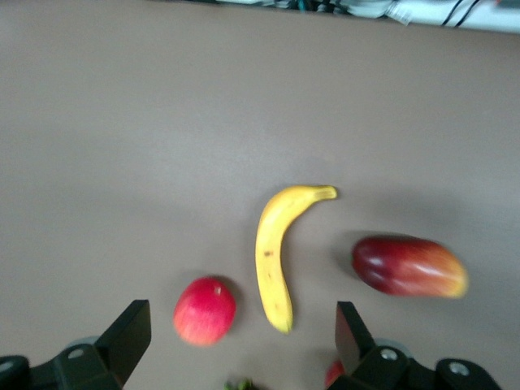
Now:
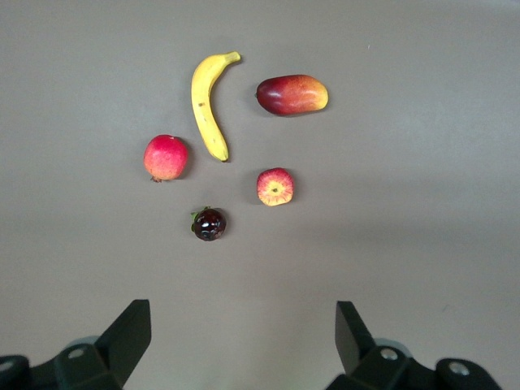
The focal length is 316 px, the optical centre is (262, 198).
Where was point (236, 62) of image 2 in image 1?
[329, 199]
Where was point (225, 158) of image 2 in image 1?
[287, 330]
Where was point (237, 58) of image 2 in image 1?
[332, 195]
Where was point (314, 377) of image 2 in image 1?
out of view
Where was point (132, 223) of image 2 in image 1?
[145, 371]
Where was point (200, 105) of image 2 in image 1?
[266, 254]
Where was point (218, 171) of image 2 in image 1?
[273, 337]
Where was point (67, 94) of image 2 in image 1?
[102, 193]
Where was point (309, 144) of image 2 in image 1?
[418, 333]
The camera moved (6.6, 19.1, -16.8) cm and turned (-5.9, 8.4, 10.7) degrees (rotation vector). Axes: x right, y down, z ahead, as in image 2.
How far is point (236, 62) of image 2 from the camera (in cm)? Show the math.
Same point in image 1: (329, 199)
Lens distortion: small
With the camera's turn undone = (329, 199) rotated by (5.9, -8.4, -10.7) degrees = (278, 159)
Disparity in y = 159 - 62 = 97 px
Pixels from centre = 159 - 198 = -39 px
Depth = (focal length * move down - pixels from centre * move ahead) / disparity = (316 * 19.1 - (-39) * (-16.8)) / 97 = (6035.6 - 655.2) / 97 = 5380.4 / 97 = 55.5 cm
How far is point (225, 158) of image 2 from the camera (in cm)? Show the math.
Same point in image 1: (287, 330)
Lens distortion: small
With the camera's turn undone = (287, 330) rotated by (5.9, -8.4, -10.7) degrees = (261, 290)
Disparity in y = 290 - 158 = 132 px
Pixels from centre = 290 - 198 = 92 px
Depth = (focal length * move down - pixels from centre * move ahead) / disparity = (316 * 19.1 - 92 * (-16.8)) / 132 = (6035.6 - (-1545.6)) / 132 = 7581.2 / 132 = 57.4 cm
